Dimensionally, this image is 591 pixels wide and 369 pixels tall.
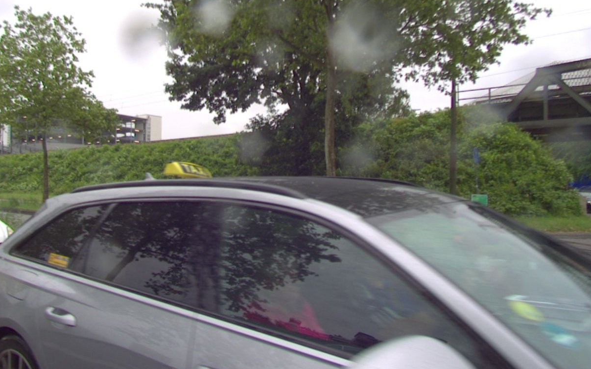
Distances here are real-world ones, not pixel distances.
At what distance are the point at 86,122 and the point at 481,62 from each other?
19.7 m

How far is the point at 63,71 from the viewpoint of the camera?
25247 mm

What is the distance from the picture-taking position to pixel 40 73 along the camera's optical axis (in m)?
25.2

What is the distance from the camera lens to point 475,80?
1511cm

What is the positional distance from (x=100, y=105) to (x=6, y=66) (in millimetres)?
5242

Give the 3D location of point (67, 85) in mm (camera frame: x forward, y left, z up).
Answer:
(25095, 12370, 5212)

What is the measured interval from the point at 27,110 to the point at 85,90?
4327 millimetres

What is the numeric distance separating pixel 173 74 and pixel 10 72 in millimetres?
9174

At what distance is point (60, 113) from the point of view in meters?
25.4

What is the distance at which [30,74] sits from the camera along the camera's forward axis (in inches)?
930

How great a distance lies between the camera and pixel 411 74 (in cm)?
1896

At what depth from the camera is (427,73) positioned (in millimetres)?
18216

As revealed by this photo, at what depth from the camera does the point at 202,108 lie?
29.6 meters

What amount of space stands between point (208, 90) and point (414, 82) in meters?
14.6

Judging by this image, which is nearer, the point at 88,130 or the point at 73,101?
the point at 73,101

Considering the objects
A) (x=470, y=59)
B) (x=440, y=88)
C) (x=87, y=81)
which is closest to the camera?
(x=470, y=59)

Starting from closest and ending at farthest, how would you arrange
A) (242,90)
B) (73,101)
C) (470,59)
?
(470,59)
(242,90)
(73,101)

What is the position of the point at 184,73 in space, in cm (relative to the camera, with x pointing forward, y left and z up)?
(2355, 552, 534)

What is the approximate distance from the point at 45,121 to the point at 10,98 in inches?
92.7

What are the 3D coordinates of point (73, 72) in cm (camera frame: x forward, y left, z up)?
(2531, 1213, 598)

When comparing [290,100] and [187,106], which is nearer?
[290,100]

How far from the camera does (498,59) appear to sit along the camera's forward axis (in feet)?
54.9

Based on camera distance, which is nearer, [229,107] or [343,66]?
[343,66]
